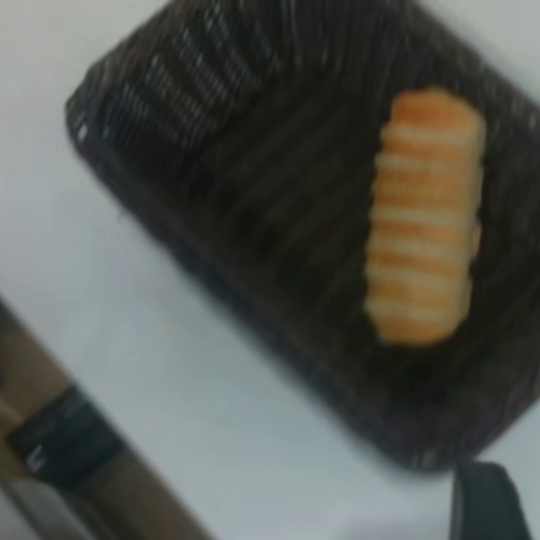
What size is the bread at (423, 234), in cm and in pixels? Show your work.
True span: about 14.6 cm
Opposite edges: (414, 345), (437, 89)
Span in the image = sqrt((437 - 414)^2 + (345 - 89)^2) = 257 px
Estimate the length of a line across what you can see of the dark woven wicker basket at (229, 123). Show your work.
True span: about 19.0 cm
Opposite edges: (238, 313), (481, 61)
Span in the image = sqrt((481 - 238)^2 + (313 - 61)^2) = 350 px
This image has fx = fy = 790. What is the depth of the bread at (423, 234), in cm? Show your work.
Depth = focal length * true span / span in the image = 790 * 14.6 / 257 = 44.9 cm
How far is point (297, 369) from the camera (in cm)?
40.5
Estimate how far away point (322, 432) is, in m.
0.490
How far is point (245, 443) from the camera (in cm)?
48.9
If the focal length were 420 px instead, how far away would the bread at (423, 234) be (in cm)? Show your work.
Depth = focal length * true span / span in the image = 420 * 14.6 / 257 = 23.9 cm
